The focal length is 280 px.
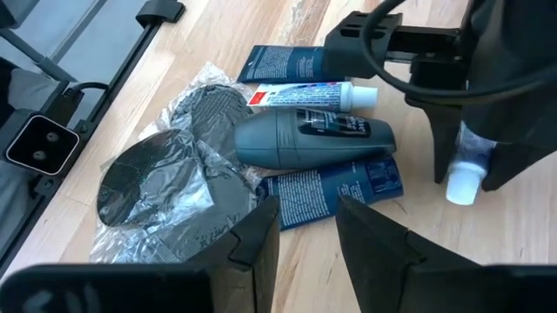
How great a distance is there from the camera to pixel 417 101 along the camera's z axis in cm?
14.2

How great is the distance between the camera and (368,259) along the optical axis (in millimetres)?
76

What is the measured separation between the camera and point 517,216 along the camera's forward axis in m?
0.174

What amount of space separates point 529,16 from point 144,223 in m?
0.227

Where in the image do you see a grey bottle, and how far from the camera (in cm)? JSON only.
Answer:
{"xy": [309, 141], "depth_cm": 18.3}

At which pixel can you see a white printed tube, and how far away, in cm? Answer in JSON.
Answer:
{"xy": [312, 94], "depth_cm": 21.9}

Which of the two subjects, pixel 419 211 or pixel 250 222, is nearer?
pixel 250 222

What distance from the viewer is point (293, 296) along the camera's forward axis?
0.594 ft

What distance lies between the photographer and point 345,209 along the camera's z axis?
0.094 metres

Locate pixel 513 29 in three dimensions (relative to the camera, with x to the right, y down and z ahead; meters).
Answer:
(0.073, -0.041, 0.088)

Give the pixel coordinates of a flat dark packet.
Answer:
(335, 189)

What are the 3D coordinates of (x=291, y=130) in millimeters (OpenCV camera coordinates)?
(7, -18, 183)

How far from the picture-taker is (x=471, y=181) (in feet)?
0.557

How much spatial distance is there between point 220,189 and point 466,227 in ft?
0.539

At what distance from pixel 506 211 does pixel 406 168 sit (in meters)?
0.064

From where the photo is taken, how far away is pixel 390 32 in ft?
0.479

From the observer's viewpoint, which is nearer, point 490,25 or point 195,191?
point 490,25

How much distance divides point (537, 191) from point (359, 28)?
15.3cm

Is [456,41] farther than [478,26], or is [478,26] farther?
[456,41]

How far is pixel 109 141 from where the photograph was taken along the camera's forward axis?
268 millimetres
